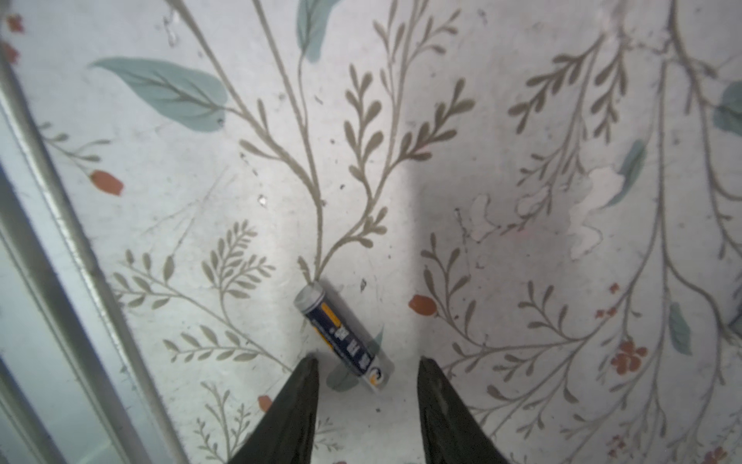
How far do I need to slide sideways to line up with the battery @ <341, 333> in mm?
8 mm left
